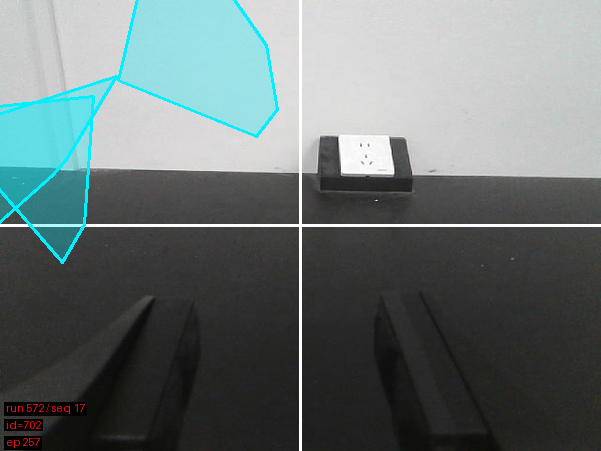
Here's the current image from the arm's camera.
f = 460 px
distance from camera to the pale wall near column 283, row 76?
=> About 74.2 centimetres
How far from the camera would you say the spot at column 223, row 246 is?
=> About 54.8 centimetres
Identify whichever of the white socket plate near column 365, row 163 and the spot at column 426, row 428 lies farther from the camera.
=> The white socket plate near column 365, row 163
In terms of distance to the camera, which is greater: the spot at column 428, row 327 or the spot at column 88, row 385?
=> The spot at column 428, row 327
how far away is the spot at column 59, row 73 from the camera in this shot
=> About 73.4 centimetres
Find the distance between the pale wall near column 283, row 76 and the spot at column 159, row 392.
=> About 70.3 centimetres
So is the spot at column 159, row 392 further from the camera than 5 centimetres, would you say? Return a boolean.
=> True
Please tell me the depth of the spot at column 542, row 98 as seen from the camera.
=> About 75.7 centimetres
